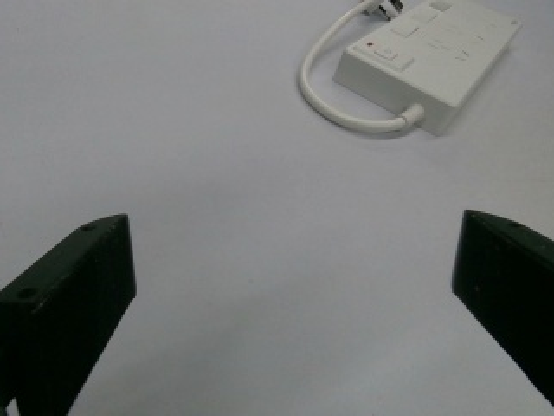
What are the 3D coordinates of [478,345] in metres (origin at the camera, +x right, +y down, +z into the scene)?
(0.087, 0.059, 0.167)

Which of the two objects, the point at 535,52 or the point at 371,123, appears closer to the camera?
the point at 371,123

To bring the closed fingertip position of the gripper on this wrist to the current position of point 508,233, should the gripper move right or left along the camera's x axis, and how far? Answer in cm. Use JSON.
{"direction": "right", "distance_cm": 4.7}

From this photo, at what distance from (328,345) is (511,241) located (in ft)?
0.297

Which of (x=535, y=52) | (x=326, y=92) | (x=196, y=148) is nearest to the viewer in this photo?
(x=196, y=148)

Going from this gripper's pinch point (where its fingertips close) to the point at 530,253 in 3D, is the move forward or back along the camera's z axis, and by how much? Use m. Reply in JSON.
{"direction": "back", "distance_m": 0.038}

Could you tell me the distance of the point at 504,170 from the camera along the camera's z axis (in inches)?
10.01

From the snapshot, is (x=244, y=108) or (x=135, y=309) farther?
(x=244, y=108)

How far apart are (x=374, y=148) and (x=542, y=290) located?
0.177m

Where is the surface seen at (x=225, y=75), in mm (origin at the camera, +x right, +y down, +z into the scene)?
(-36, -93, 261)

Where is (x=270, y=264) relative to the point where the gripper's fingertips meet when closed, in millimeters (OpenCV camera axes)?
(-6, 18, 57)

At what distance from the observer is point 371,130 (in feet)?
0.813

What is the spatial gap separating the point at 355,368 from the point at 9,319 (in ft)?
0.411

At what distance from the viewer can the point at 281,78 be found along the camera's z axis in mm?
273

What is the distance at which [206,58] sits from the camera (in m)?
0.271

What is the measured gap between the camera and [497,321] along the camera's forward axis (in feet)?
0.280

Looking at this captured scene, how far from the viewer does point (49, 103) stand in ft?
0.685

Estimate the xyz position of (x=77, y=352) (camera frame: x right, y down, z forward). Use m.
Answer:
(-0.039, 0.028, 0.070)

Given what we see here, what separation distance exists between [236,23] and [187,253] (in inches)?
9.07

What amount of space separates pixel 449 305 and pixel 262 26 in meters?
0.262

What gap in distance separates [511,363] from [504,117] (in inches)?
8.14

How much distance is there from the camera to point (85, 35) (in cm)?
26.0

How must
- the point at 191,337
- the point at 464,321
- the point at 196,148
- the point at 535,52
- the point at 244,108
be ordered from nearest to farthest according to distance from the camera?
the point at 191,337, the point at 464,321, the point at 196,148, the point at 244,108, the point at 535,52

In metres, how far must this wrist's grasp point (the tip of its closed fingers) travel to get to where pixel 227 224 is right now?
0.071

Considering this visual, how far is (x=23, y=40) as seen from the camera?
241 mm

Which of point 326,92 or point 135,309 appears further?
point 326,92

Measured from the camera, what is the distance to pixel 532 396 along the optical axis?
15.7 cm
